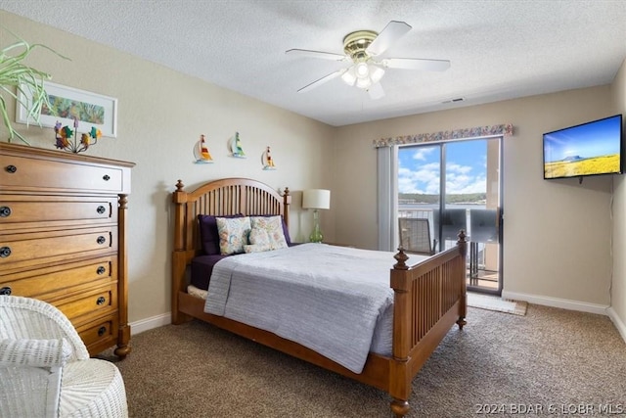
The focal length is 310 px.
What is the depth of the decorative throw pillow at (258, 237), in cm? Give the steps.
Edge pixels: (248, 238), (269, 238)
Actual span ≈ 21.9 cm
Span in the image = 269 - 248 = 21 px
Distance from the camera = focal length · actual span / span in the image = 310 · 21.9 / 21 = 323.3 cm
